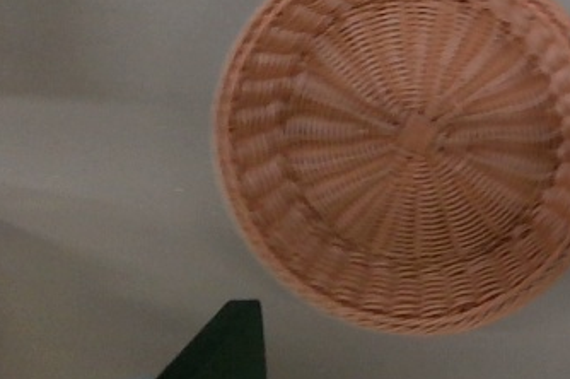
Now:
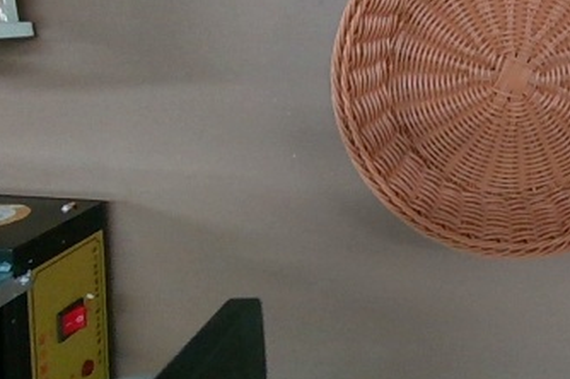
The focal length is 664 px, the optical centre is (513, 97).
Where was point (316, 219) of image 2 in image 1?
[195, 260]
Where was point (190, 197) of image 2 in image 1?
[62, 220]
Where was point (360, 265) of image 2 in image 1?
hidden
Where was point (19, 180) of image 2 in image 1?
out of view
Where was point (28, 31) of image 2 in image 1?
out of view
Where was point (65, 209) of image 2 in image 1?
out of view
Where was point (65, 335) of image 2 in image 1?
out of view
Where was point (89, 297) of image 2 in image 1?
out of view
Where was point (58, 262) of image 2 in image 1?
out of view
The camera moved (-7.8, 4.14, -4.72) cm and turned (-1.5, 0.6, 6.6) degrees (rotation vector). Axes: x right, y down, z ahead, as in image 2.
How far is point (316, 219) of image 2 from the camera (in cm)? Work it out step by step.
Same point in image 1: (195, 260)
Lens distortion: small
Without the rotation = (195, 260) rotated by (1.5, -0.6, -6.6) degrees = (208, 278)
Disparity in x = 208 − 316 = -108 px
Pixels from centre = 208 − 513 = -305 px
Depth = (focal length × move right − pixels from centre × move ahead) ÷ disparity = (664 × (-7.8) − (-305) × (-4.72)) ÷ (-108) = (-5179.2 − 1439.6) ÷ (-108) = -6618.8 ÷ (-108) = 61.3 cm
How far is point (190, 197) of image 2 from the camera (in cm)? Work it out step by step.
Same point in image 1: (62, 220)
Lens distortion: small
Without the rotation = (62, 220) rotated by (1.5, -0.6, -6.6) degrees = (71, 254)
Disparity in x = 71 − 190 = -119 px
Pixels from centre = 71 − 513 = -442 px
Depth = (focal length × move right − pixels from centre × move ahead) ÷ disparity = (664 × (-7.8) − (-442) × (-4.72)) ÷ (-119) = (-5179.2 − 2086.24) ÷ (-119) = -7265.44 ÷ (-119) = 61.1 cm
